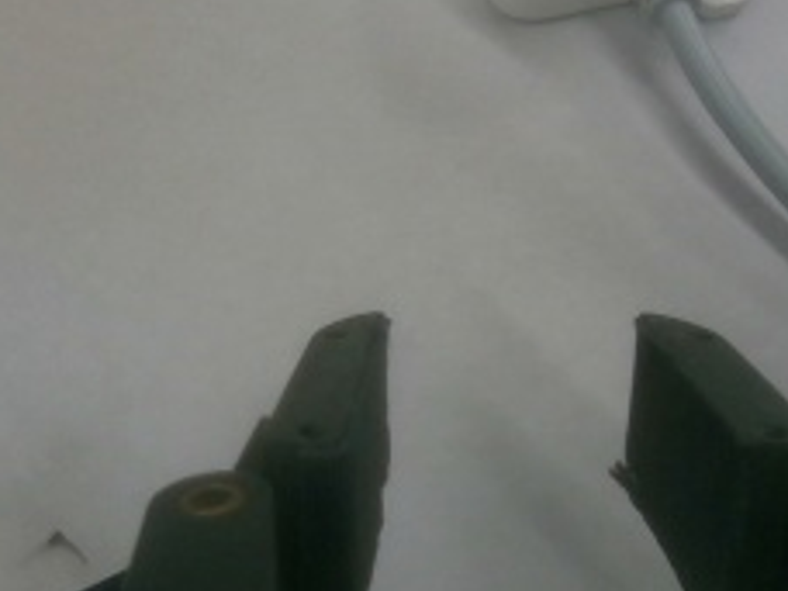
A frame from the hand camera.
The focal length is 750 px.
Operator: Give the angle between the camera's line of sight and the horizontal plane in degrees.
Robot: 66 deg.
